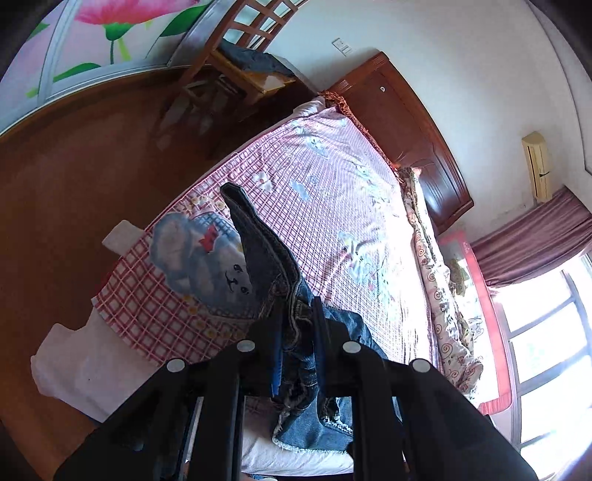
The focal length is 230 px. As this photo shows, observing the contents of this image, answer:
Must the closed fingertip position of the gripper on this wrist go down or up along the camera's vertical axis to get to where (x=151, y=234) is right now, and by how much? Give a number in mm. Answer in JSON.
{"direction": "up", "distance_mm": 48}

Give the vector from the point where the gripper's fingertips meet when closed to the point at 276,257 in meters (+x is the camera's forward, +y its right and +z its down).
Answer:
(0.005, -0.012, -0.029)

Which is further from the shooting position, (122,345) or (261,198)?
(261,198)

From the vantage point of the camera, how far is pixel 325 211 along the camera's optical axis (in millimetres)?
509

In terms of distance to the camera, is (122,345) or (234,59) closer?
(122,345)

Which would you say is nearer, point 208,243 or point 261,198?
point 208,243

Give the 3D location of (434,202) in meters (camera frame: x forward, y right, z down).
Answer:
(1.906, 1.356, -0.442)

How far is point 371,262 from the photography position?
1.937 ft

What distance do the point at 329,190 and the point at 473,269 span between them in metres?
1.715

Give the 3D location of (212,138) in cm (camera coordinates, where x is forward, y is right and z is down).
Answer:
(111.9, -47.3, -62.0)

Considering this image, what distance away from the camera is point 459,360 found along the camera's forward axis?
723 mm

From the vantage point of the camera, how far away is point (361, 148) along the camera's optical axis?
3.841 feet

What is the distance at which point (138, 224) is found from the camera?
2.200 feet

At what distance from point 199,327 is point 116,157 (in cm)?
89.4

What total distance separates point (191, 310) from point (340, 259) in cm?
32.6

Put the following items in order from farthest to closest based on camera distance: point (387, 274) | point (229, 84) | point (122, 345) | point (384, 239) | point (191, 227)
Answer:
point (229, 84) > point (384, 239) > point (387, 274) > point (191, 227) > point (122, 345)

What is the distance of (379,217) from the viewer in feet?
2.795

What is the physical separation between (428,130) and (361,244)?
1.677 meters

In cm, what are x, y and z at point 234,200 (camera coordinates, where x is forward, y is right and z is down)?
(14.4, -4.1, -3.1)

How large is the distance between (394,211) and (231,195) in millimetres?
1111

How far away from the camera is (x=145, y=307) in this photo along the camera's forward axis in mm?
168

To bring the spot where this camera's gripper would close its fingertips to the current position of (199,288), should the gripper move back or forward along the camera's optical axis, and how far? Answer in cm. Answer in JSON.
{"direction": "forward", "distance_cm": 8.6}

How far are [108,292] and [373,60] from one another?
2.004m

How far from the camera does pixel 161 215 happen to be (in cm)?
21.5

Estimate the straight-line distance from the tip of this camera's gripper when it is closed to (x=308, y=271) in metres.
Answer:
0.232

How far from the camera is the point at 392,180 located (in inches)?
51.61

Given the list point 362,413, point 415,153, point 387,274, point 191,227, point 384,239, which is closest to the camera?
point 362,413
